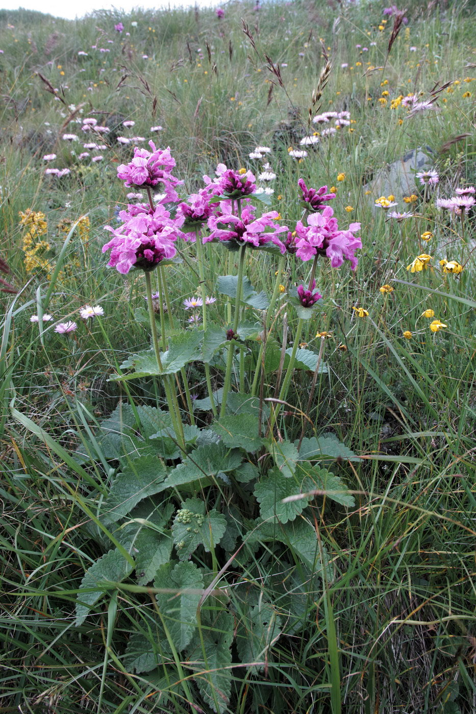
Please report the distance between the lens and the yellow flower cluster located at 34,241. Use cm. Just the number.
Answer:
83.2
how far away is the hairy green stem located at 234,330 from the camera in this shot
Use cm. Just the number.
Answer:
49.8
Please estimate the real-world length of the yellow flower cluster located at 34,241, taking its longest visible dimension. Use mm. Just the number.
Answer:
116
